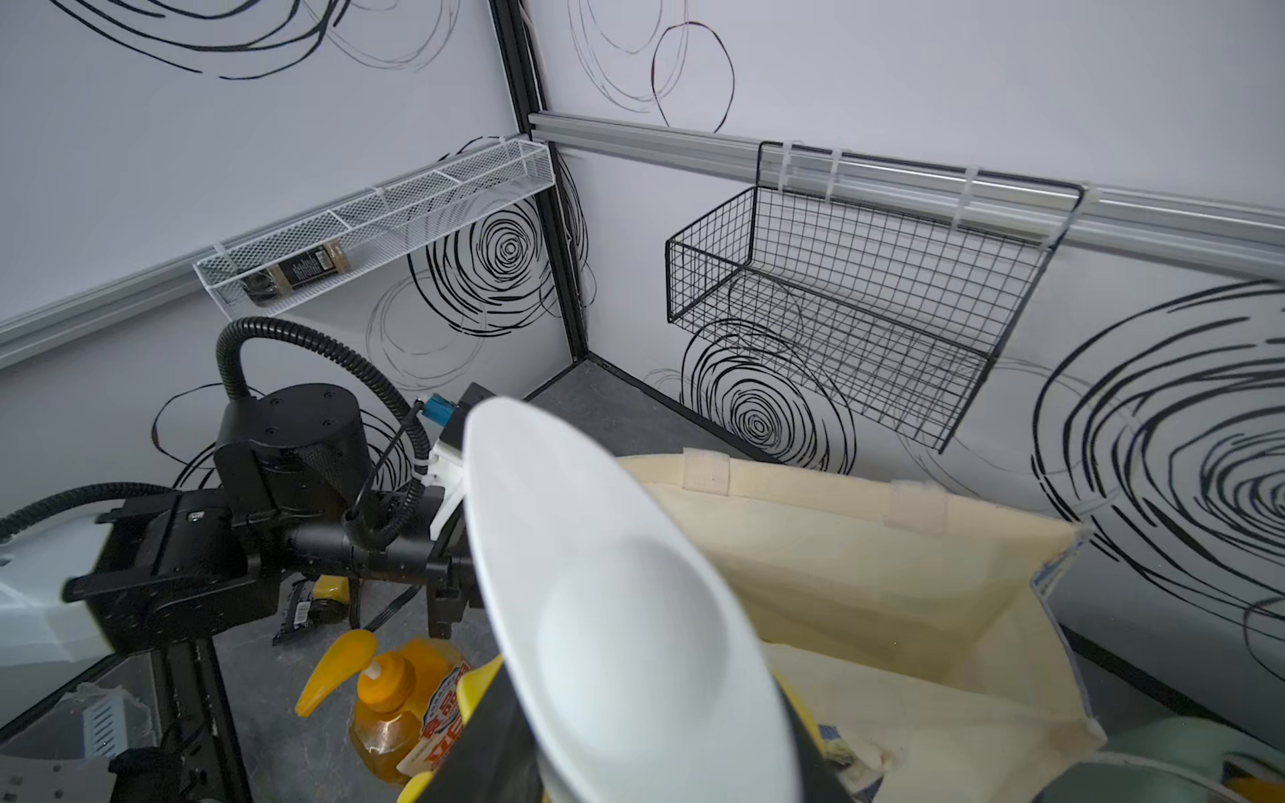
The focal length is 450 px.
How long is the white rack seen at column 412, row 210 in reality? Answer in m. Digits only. 0.443
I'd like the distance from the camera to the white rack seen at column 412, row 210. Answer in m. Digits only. 0.605
